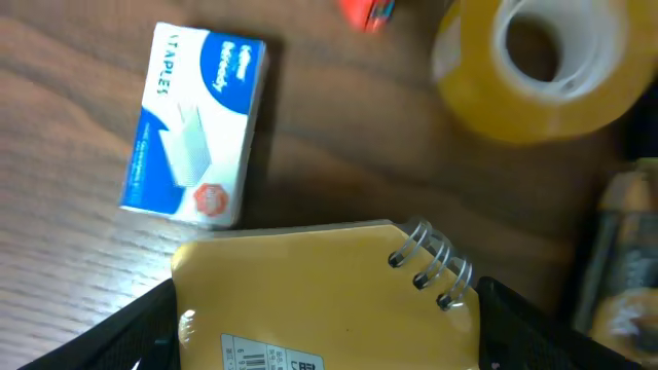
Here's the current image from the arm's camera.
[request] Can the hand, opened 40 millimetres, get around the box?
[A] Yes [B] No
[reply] [A] Yes
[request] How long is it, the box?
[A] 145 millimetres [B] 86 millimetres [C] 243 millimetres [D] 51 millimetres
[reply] [D] 51 millimetres
